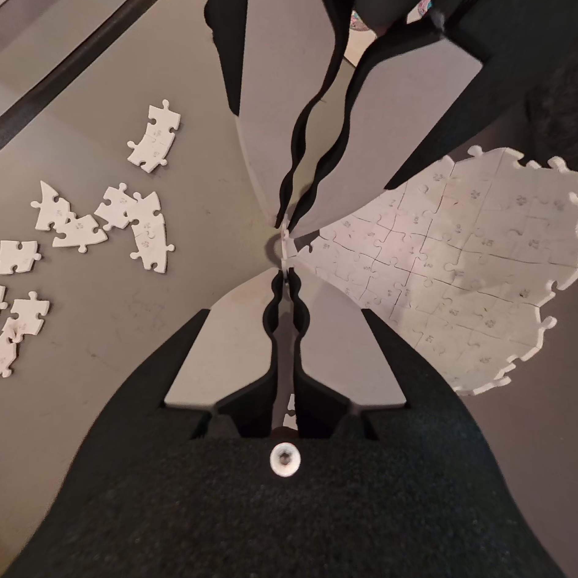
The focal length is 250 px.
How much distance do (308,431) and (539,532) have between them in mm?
178

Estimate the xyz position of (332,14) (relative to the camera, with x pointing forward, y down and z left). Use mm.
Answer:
(64, -71, -11)

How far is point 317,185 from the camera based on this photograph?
10.1 centimetres

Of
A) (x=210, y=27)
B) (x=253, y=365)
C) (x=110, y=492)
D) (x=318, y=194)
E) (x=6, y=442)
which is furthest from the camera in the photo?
(x=210, y=27)

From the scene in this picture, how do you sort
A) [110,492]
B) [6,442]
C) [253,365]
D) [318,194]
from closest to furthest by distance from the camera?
[110,492]
[253,365]
[318,194]
[6,442]

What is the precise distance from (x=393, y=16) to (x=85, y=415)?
0.924 feet

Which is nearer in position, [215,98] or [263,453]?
[263,453]

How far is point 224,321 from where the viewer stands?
89mm

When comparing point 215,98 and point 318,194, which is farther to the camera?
point 215,98

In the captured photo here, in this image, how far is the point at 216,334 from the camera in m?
0.084

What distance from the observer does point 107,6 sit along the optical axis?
232 millimetres

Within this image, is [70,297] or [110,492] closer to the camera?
[110,492]

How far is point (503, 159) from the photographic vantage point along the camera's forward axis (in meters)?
0.121

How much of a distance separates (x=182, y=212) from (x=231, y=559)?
21.6 centimetres

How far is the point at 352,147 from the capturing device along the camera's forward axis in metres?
0.086

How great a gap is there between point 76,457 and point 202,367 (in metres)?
0.031

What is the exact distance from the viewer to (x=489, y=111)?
0.069 meters

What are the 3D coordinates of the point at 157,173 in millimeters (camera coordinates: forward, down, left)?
(212, -99, 113)

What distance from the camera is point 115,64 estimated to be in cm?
22.5

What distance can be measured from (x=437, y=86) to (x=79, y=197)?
261mm

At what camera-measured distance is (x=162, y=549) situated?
0.039 m

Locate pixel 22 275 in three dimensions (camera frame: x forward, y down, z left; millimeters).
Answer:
(201, -11, 216)

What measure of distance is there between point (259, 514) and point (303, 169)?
222 mm
